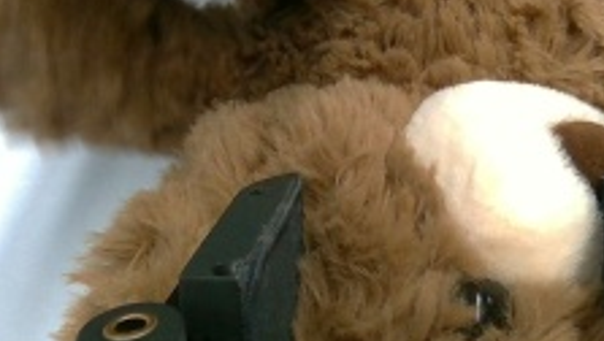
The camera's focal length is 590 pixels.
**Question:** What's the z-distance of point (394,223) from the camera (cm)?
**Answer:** 8

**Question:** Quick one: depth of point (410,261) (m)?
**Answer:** 0.08

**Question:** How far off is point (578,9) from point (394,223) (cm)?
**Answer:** 8

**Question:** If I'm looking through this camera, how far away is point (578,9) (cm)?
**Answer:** 13

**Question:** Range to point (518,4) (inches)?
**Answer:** 5

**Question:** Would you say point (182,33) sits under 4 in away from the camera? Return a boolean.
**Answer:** False

